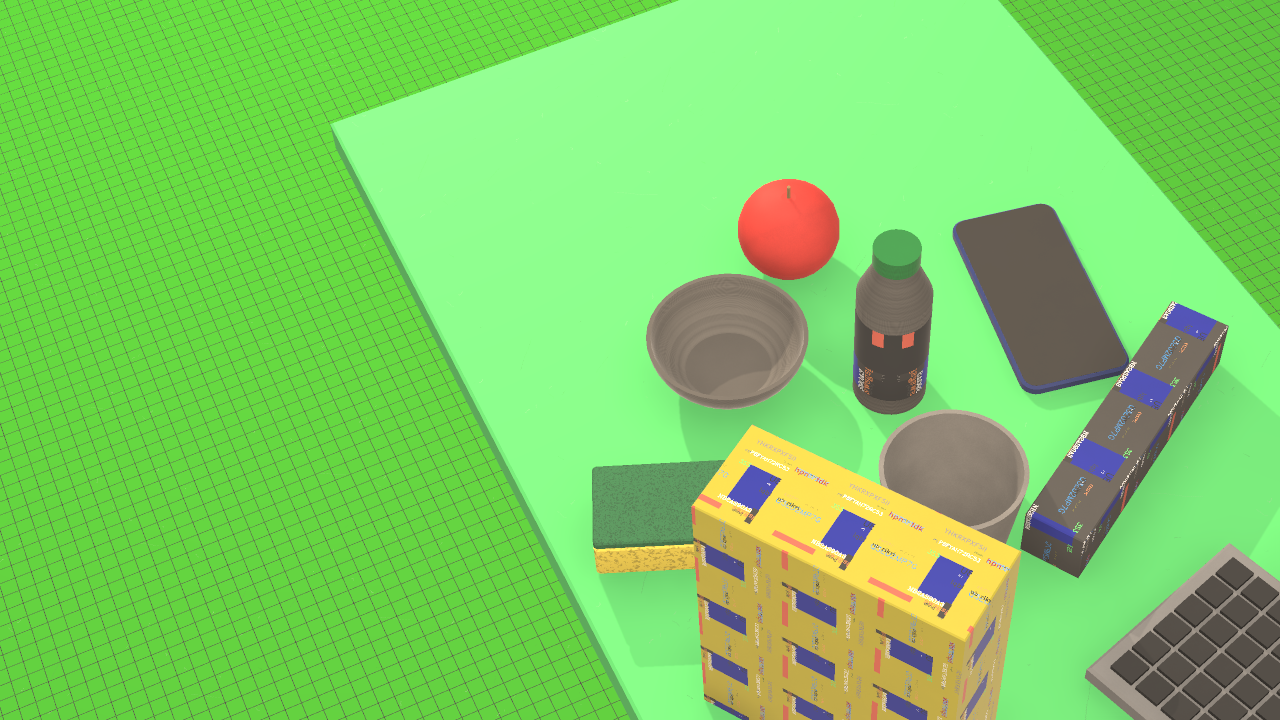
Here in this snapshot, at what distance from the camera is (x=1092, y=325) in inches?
55.43

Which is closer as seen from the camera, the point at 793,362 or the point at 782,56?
the point at 793,362

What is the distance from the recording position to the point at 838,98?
5.135ft

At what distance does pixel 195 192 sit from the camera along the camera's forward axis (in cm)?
261.9

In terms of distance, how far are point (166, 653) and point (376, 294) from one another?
0.516 metres

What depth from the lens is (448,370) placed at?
2.421 m

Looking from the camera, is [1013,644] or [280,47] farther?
[280,47]

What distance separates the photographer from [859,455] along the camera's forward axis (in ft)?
4.472

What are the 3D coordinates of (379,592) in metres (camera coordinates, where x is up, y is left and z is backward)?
(-0.247, 0.277, -2.239)

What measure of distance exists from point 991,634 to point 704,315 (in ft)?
1.316

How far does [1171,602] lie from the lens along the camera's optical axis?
1266mm

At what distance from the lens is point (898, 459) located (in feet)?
4.133

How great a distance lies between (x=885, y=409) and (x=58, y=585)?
1.206 metres

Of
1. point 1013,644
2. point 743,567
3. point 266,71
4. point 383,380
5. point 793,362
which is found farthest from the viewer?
point 266,71

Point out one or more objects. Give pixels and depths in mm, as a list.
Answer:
- phone (1039, 299): 1424 mm
- box (843, 595): 1075 mm

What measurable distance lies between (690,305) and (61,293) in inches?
52.16

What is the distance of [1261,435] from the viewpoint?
1.355 meters

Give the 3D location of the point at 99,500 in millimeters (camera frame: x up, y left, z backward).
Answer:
(-156, 598, -2335)
